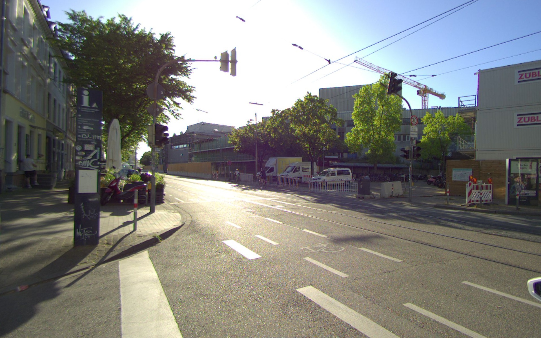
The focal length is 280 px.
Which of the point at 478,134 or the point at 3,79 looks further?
the point at 478,134

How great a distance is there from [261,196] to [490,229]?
10726 mm

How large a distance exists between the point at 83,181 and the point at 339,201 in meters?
11.3

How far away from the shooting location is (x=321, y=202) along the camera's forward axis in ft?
44.7

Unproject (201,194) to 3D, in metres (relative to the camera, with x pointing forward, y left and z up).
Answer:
(16.30, 4.15, -1.32)

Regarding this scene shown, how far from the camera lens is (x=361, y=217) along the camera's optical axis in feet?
30.8

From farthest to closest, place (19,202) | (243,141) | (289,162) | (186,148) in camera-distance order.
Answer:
(186,148) > (243,141) > (289,162) > (19,202)

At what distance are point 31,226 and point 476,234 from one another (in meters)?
10.7

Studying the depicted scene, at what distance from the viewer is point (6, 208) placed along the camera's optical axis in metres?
8.09

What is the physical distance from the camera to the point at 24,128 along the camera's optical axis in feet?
52.6

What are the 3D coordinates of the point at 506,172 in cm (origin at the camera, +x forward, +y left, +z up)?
(1468, -1240, -6)

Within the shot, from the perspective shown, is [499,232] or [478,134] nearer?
[499,232]

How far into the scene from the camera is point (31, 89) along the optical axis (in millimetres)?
17450

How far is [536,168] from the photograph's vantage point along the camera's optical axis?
55.5ft

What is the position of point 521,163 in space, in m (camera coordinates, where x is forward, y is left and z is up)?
(14.50, -13.00, 0.39)

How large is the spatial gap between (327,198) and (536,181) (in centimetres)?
1312

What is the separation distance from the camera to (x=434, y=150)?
44.6 m

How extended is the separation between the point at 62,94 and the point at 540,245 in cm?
3445

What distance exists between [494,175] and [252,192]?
16084mm

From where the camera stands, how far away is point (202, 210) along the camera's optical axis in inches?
419

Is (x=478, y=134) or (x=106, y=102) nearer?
(x=106, y=102)

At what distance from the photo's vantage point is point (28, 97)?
1726 centimetres

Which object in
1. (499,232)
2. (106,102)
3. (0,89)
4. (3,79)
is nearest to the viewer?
(499,232)
